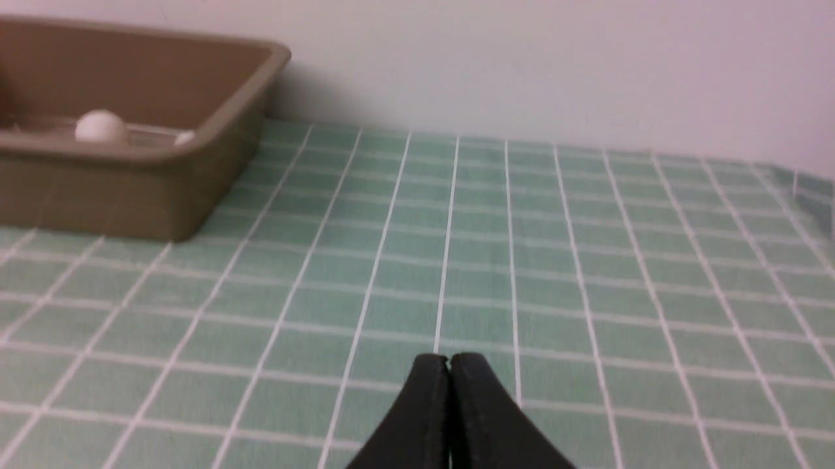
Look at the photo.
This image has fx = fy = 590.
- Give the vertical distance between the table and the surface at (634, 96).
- 5.8 cm.
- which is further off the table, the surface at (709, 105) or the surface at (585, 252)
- The surface at (709, 105).
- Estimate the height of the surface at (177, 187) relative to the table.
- 5.2 cm.
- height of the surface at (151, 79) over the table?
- 4.9 cm.
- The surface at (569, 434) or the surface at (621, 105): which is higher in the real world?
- The surface at (621, 105).
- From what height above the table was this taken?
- 25.4 cm.
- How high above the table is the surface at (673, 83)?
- 7.4 cm.
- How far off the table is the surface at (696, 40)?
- 11.4 cm.
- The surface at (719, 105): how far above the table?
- 5.6 cm.
